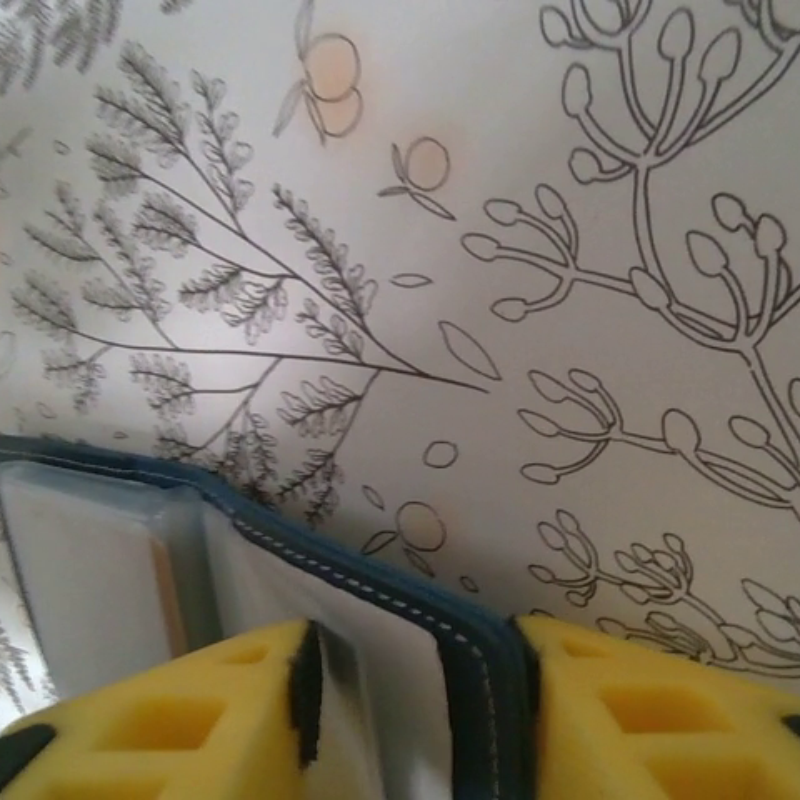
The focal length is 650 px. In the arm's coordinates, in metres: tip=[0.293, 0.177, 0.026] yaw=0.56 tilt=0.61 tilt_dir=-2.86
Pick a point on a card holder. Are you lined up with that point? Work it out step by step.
Card holder: pixel (85, 550)
Going straight down, the gripper lands at: (414, 647)
Offset right in the image ≈ -0.082 m
Offset up in the image ≈ -0.008 m (measured parallel to the ground, though from here the point appears above the landing spot)
Image right, in the arm's axes = (cos(yaw), sin(yaw)) = (cos(0.56), sin(0.56)) = (0.847, 0.531)
Image up, in the arm's axes = (-sin(yaw), cos(yaw)) = (-0.531, 0.847)
Move = offset right × image right + offset up × image up = -0.082 × (0.847, 0.531) + (-0.008) × (-0.531, 0.847) = (-0.065, -0.050) m
Goal = tip + move = (0.293, 0.177) + (-0.065, -0.050) = (0.228, 0.127) m
Distance to move = √((-0.065)² + (-0.050)²) = 0.082 m
Lined up (within 0.02 m)? 0.082 ≥ 0.02, so no
